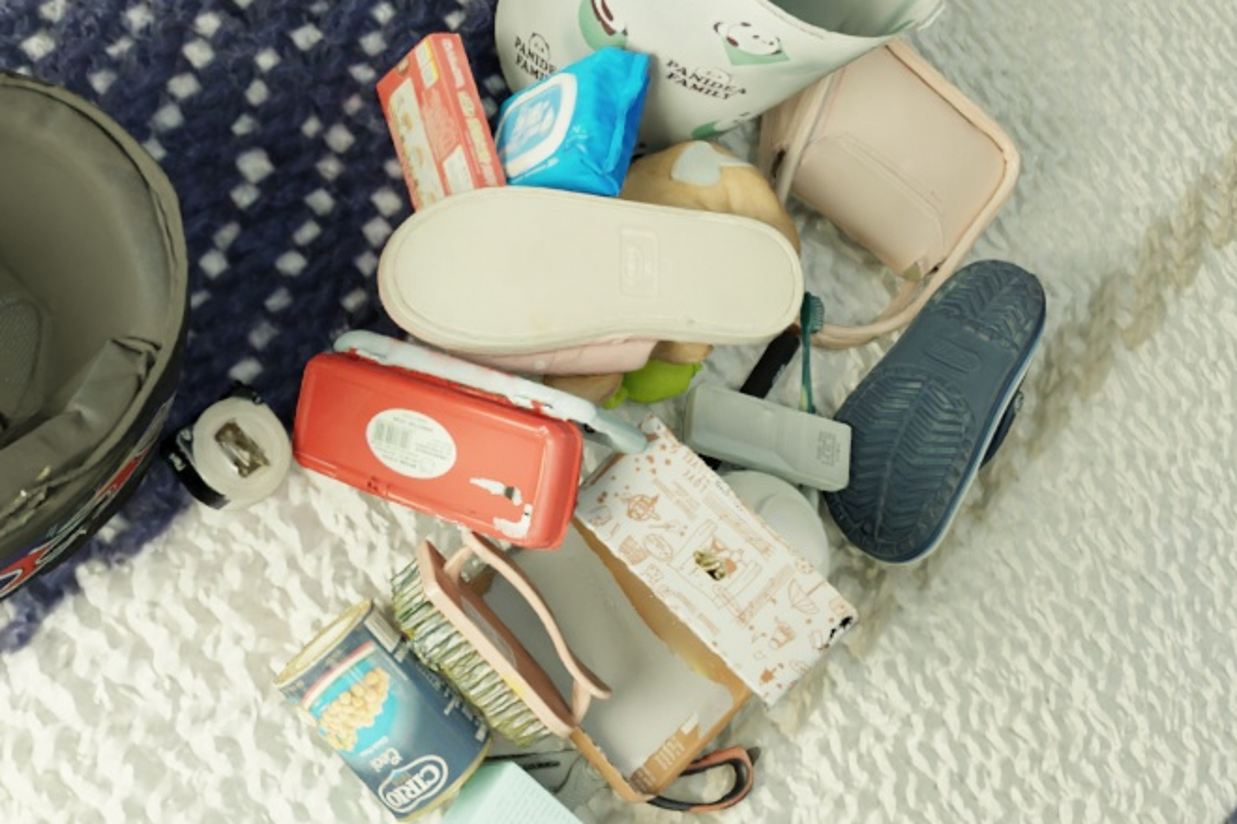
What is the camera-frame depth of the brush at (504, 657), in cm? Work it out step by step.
Edges: (415, 556), (581, 723)
Physical size across the line of sight ≈ 13.7 cm
Size in pixels = sqrt((581 - 415)^2 + (723 - 556)^2) = 235 px
Focal length ≈ 1720 px
Depth = focal length * physical size / size in pixels = 1720 * 13.7 / 235 = 100.3 cm
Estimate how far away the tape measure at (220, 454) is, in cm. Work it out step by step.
Edges: (187, 491), (280, 420)
Physical size across the line of sight ≈ 6.9 cm
Size in pixels = sqrt((280 - 187)^2 + (491 - 420)^2) = 117 px
Depth = focal length * physical size / size in pixels = 1720 * 6.9 / 117 = 101.4 cm
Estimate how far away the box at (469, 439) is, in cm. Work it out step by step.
Edges: (301, 383), (579, 486)
Physical size across the line of sight ≈ 17.5 cm
Size in pixels = sqrt((579 - 301)^2 + (486 - 383)^2) = 296 px
Depth = focal length * physical size / size in pixels = 1720 * 17.5 / 296 = 101.7 cm
